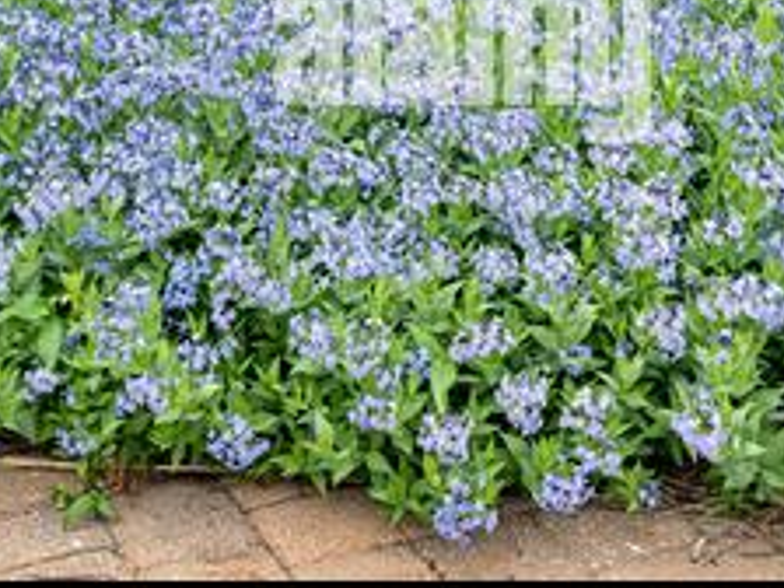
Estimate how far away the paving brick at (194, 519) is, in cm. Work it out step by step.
Opposite edges: (112, 534), (249, 523)
Actual size: about 20.2 cm
Size in the image = sqrt((249 - 112)^2 + (534 - 523)^2) = 137 px
Focal length: about 1940 px
Distance = focal length * actual size / size in the image = 1940 * 20.2 / 137 = 286.0 cm
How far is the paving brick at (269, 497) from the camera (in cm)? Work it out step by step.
Opposite edges: (229, 494), (303, 491)
Actual size: about 11.3 cm
Size in the image = sqrt((303 - 229)^2 + (494 - 491)^2) = 74 px
Distance = focal length * actual size / size in the image = 1940 * 11.3 / 74 = 296.2 cm
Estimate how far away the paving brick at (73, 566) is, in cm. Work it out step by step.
Opposite edges: (5, 574), (127, 574)
Actual size: about 17.2 cm
Size in the image = 127 - 5 = 122 px
Distance = focal length * actual size / size in the image = 1940 * 17.2 / 122 = 273.5 cm
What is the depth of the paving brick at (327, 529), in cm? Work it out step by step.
Opposite edges: (248, 516), (428, 572)
Actual size: about 27.8 cm
Size in the image = sqrt((428 - 248)^2 + (572 - 516)^2) = 189 px
Distance = focal length * actual size / size in the image = 1940 * 27.8 / 189 = 285.4 cm
